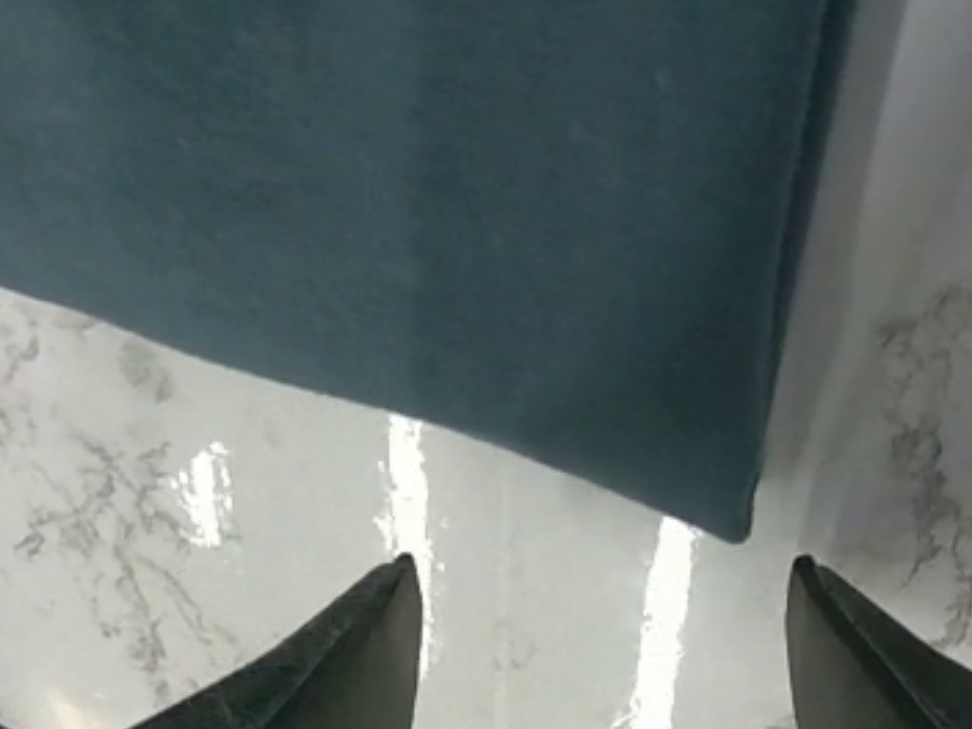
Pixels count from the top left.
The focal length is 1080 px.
How far in front of the tool tip does the blue cloth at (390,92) sit along the tool axis, ignoring sideways offset?
[A] 168mm
[B] 99mm
[C] 34mm
[D] 58mm
C
In this wrist-cam shot, is the blue cloth on the left or the right side of the fingers?
[A] right
[B] left
B
